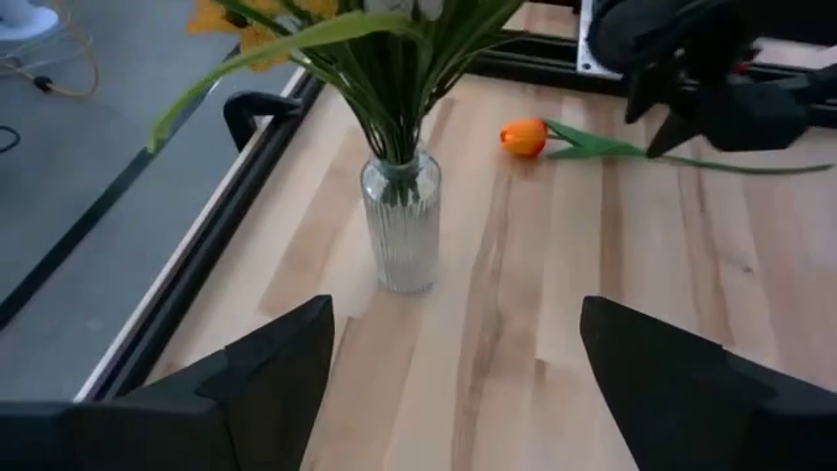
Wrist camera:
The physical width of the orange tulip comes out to 0.044m.
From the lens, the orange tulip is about 0.404m away.
